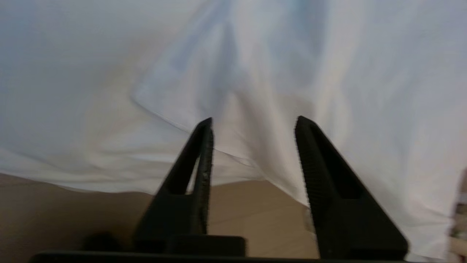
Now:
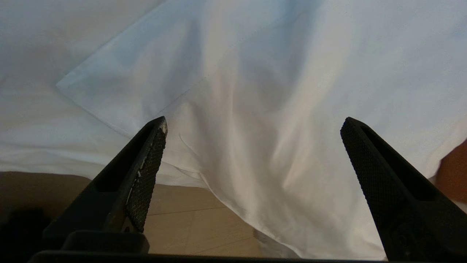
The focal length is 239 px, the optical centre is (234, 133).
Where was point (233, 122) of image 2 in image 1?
[273, 104]
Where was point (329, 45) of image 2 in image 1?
[346, 18]
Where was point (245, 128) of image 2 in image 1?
[285, 108]
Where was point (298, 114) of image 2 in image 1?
[330, 87]
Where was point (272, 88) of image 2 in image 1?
[302, 67]
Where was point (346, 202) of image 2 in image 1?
[394, 166]
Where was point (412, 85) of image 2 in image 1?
[438, 38]
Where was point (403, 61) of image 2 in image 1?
[423, 16]
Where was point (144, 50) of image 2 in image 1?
[192, 54]
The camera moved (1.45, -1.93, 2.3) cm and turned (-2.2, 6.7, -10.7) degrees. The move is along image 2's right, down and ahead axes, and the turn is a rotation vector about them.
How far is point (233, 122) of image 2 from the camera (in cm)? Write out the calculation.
Match in image 1: (273, 104)
Lens distortion: small
With the camera's turn undone = (273, 104) rotated by (2.2, -6.7, 10.7) degrees = (250, 100)
Disparity in y = 100 - 122 = -22 px
Pixels from centre = 100 - 133 = -33 px
Depth = (focal length × move down - pixels from centre × move ahead) / disparity = (239 × (-1.93) - (-33) × 2.3) / (-22) = (-461.27 - (-75.9)) / (-22) = -385.37 / (-22) = 17.5 cm
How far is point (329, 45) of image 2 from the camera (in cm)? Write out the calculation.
Match in image 1: (346, 18)
Lens distortion: small
With the camera's turn undone = (346, 18) rotated by (2.2, -6.7, 10.7) degrees = (334, 32)
Disparity in y = 32 - 45 = -13 px
Pixels from centre = 32 - 133 = -101 px
Depth = (focal length × move down - pixels from centre × move ahead) / disparity = (239 × (-1.93) - (-101) × 2.3) / (-13) = (-461.27 - (-232.3)) / (-13) = -228.97 / (-13) = 17.6 cm
